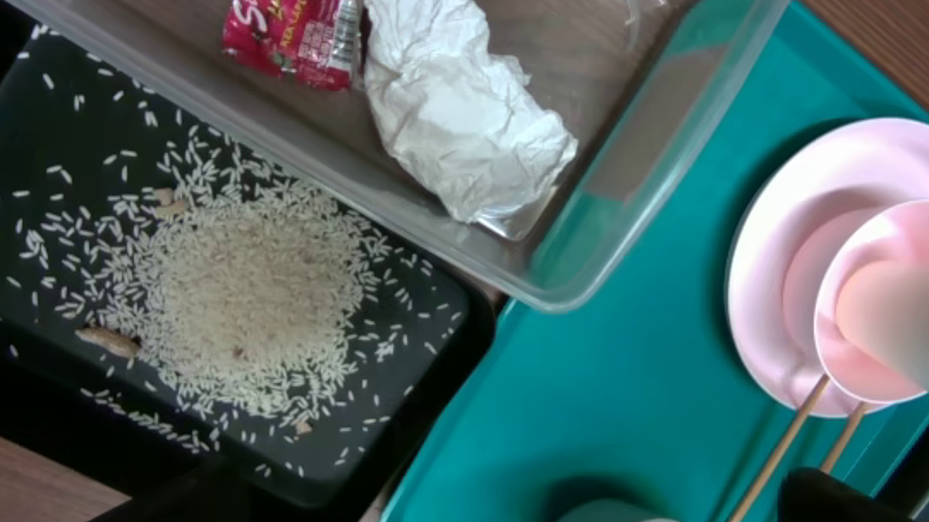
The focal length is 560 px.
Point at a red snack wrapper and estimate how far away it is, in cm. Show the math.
Pixel: (294, 18)
Edges: (224, 36), (356, 36)
Size in pixels = 356 - 224 = 132 px
True size ~ 5.9 cm
Depth = focal length * true size / size in pixels = 560 * 5.9 / 132 = 25.0 cm
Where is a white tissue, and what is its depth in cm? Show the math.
Pixel: (473, 138)
Edges: (383, 140), (498, 56)
Size in pixels = sqrt((498 - 383)**2 + (140 - 56)**2) = 142 px
True size ~ 6.6 cm
Depth = focal length * true size / size in pixels = 560 * 6.6 / 142 = 26.0 cm
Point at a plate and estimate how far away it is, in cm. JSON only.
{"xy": [885, 162], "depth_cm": 32.8}
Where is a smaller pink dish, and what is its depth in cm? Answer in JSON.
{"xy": [922, 230], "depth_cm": 33.0}
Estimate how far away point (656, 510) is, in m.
0.376
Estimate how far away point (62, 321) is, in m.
0.285
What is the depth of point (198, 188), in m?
0.280
